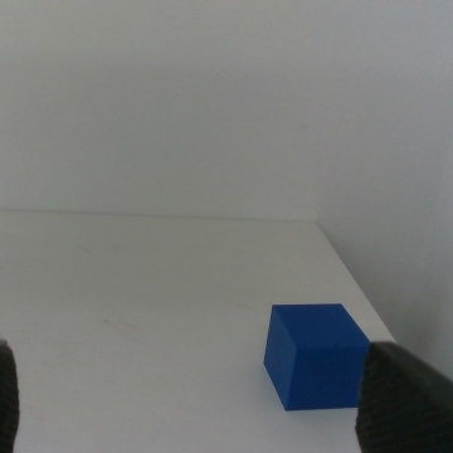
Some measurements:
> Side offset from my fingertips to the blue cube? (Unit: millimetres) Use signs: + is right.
90
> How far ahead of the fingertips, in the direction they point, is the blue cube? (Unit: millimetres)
210
